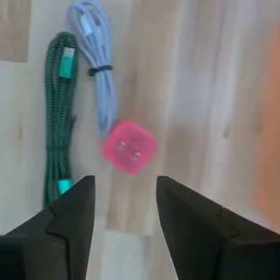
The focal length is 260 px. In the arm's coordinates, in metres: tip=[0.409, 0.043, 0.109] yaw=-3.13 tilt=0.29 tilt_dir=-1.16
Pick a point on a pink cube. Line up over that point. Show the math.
Pink cube: pixel (128, 146)
Going straight down, the gripper lands at: (130, 156)
Error right in the image ≈ -0.001 m
Error up in the image ≈ 0.008 m
Image right, in the arm's axes = (cos(yaw), sin(yaw)) = (cos(-3.13), sin(-3.13)) = (-1.000, -0.012)
Image up, in the arm's axes = (-sin(yaw), cos(yaw)) = (0.012, -1.000)
Move = error right * image right + error up * image up = -0.001 * (-1.000, -0.012) + 0.008 * (0.012, -1.000) = (0.001, -0.008) m
New position = tip + move = (0.409, 0.043) + (0.001, -0.008) = (0.410, 0.035) m
Length of the move = sqrt(0.001^2 + (-0.008)^2) = 0.008 m
Lined up already (within 0.02 m)? 0.008 < 0.02, so yes
